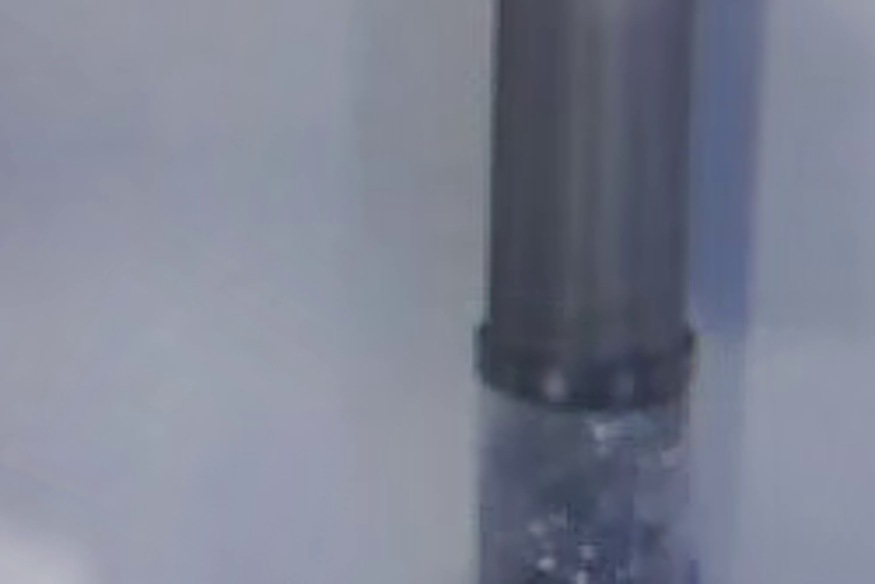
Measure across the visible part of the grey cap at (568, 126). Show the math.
Physical size: about 1.2 cm
Opposite edges: (493, 126), (686, 128)
Size in the image = sqrt((686 - 493)^2 + (128 - 126)^2) = 193 px
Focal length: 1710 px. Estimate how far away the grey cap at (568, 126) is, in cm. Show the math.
Distance = focal length * physical size / size in the image = 1710 * 1.2 / 193 = 10.6 cm
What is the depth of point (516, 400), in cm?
10.8
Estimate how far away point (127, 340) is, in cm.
12.2
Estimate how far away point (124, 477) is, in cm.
12.5
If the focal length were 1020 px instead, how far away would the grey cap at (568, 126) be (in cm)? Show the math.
Distance = focal length * physical size / size in the image = 1020 * 1.2 / 193 = 6.3 cm
